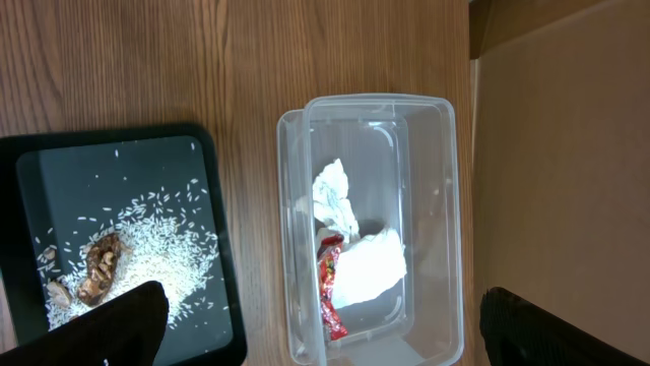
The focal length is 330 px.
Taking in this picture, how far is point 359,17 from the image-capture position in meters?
0.45

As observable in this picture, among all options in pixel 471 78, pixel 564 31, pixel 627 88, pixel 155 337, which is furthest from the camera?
pixel 471 78

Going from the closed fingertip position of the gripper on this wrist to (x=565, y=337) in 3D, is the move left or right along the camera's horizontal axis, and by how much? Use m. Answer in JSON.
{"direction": "right", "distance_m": 0.049}

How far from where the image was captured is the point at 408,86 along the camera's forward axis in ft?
1.59

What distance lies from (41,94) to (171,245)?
0.625 feet

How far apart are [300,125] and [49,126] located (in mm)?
242

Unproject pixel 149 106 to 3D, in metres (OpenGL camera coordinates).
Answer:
(-0.189, 0.083, -0.349)

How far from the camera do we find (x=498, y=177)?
1.767ft

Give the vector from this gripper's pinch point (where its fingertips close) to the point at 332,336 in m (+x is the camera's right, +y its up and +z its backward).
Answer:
(0.008, -0.148, -0.298)

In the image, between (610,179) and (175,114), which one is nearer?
(175,114)

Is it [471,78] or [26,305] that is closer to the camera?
[26,305]

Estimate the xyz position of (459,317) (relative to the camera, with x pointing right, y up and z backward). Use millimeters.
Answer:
(163, -164, -404)

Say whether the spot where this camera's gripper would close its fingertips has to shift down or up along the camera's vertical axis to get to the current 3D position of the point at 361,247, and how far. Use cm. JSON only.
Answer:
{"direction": "down", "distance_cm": 4.5}

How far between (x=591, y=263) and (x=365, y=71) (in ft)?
1.23

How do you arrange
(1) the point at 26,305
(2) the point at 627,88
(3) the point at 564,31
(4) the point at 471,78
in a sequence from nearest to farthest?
(1) the point at 26,305 → (2) the point at 627,88 → (3) the point at 564,31 → (4) the point at 471,78

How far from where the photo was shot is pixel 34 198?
1.016 ft

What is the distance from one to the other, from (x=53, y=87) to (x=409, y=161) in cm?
41.3

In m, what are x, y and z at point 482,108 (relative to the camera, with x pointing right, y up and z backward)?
(0.273, 0.133, -0.574)

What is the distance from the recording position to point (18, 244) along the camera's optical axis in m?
0.30

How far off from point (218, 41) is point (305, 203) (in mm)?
214

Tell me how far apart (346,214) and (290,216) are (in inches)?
2.80

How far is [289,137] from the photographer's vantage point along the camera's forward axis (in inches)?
15.58

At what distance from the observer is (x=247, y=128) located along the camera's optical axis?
1.283 ft

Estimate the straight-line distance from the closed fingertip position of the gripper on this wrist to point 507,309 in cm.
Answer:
4.8

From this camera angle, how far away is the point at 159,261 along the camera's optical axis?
0.35 meters

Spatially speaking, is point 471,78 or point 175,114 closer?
point 175,114

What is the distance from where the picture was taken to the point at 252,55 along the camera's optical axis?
0.39 m
